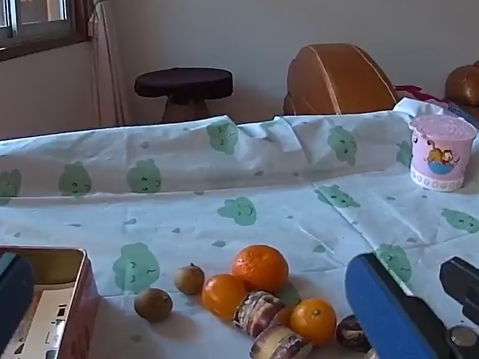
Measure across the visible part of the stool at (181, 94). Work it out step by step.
Physical size ≈ 50.4 cm
Edge pixels: (145, 97), (232, 90)
Size in pixels = √((232 - 145)² + (97 - 90)²) = 87 px
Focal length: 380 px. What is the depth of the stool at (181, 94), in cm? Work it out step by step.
Distance from the camera = focal length × physical size / size in pixels = 380 × 50.4 / 87 = 220.1 cm
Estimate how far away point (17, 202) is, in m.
0.434
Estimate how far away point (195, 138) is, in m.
0.514
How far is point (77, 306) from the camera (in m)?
0.234
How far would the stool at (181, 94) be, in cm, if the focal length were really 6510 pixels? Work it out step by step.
Distance from the camera = focal length × physical size / size in pixels = 6510 × 50.4 / 87 = 3771.3 cm
